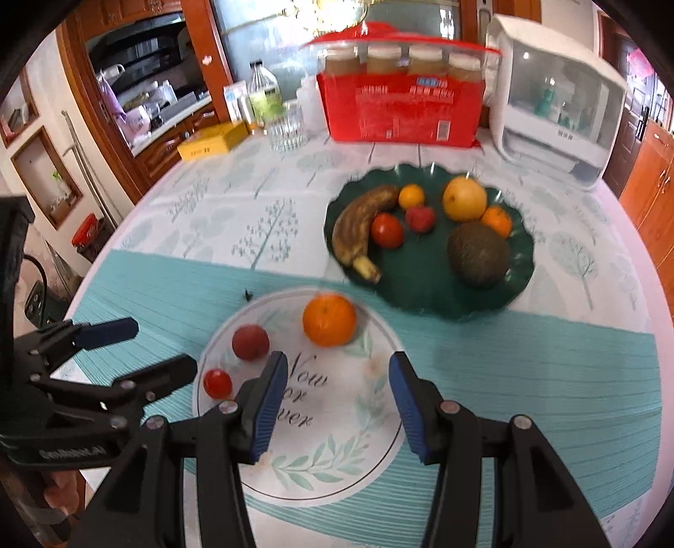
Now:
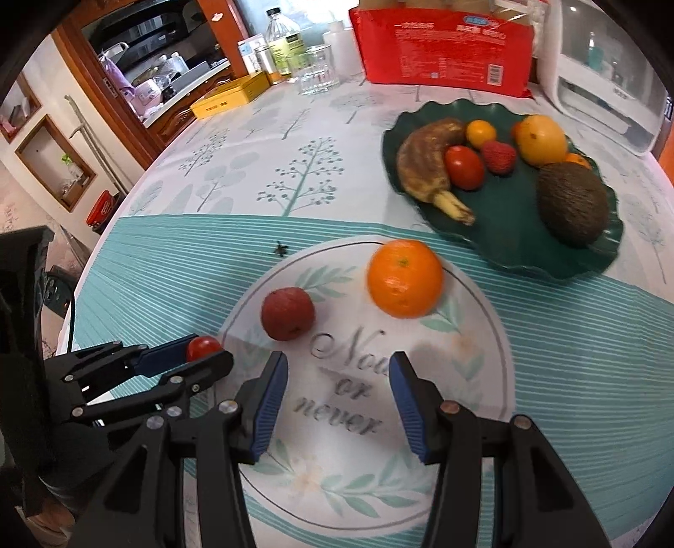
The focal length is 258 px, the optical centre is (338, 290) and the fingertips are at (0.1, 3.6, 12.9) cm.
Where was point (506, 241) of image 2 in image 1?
[414, 289]
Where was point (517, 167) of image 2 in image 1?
[439, 225]
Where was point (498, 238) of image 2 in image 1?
[407, 287]
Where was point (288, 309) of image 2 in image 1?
[251, 339]
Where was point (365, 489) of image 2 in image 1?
[302, 467]
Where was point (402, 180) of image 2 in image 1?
[333, 247]
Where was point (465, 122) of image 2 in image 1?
[399, 188]
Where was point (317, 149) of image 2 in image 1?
[280, 210]
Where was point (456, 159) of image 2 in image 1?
[381, 226]
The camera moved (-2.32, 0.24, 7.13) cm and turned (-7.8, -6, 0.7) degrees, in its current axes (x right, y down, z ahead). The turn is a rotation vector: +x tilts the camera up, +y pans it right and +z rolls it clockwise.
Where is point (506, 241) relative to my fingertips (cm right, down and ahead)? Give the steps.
In image 1: (414, 289)
Lens distortion: too large to triangulate
Depth ≈ 15.1 cm
Right of the camera ≈ 11.9 cm
Down from the camera ≈ -3.4 cm
From the fingertips = (right, down, depth) - fingertips = (11.9, -3.4, 15.1) - (0.1, 3.6, 12.9) = (11.8, -7.0, 2.2) cm
Is that point where the fingertips would close? no
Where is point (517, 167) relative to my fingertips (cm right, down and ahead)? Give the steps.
In image 1: (439, 225)
Lens distortion: too large to triangulate
Depth ≈ 17.8 cm
Right of the camera ≈ 16.9 cm
Down from the camera ≈ -11.5 cm
From the fingertips = (right, down, depth) - fingertips = (16.9, -11.5, 17.8) - (0.1, 3.6, 12.9) = (16.8, -15.1, 4.9) cm
Is that point where the fingertips would close? no
